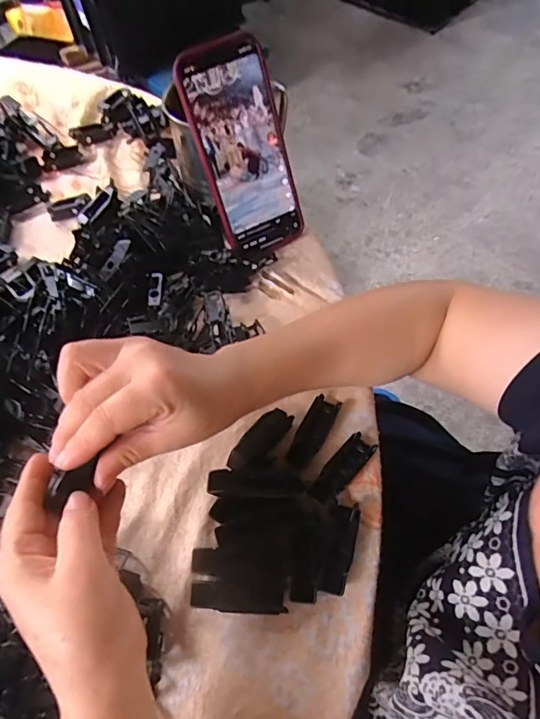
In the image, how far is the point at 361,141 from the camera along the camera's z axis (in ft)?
5.411

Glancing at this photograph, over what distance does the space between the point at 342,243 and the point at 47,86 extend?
3.261ft

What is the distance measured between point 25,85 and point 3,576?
2.024ft

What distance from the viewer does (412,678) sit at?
232 mm

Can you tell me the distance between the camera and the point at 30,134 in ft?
1.824

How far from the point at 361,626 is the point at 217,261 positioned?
337 millimetres

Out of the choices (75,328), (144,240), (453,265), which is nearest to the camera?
(75,328)

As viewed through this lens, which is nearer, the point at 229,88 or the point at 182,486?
the point at 182,486

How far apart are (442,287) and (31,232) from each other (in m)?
0.406

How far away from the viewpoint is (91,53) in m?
1.508

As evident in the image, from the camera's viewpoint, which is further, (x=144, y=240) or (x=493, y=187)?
(x=493, y=187)

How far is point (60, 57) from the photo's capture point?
1.641 meters

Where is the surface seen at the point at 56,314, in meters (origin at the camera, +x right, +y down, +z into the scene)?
(-0.179, -0.034, 0.383)

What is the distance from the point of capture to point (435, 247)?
1.482 meters

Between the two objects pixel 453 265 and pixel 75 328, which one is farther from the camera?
pixel 453 265

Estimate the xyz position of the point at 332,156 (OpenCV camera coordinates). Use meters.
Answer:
(0.200, -0.626, 1.594)

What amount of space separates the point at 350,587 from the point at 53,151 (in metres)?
0.547

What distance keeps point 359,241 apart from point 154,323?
1190 millimetres

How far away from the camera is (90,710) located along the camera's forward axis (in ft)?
0.575

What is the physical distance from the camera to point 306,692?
26.1 cm

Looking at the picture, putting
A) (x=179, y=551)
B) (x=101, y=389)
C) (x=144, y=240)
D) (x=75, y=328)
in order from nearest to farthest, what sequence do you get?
1. (x=101, y=389)
2. (x=179, y=551)
3. (x=75, y=328)
4. (x=144, y=240)

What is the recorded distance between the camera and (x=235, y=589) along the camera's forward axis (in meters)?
0.287

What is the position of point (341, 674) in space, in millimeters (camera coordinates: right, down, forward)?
(48, 211, 265)
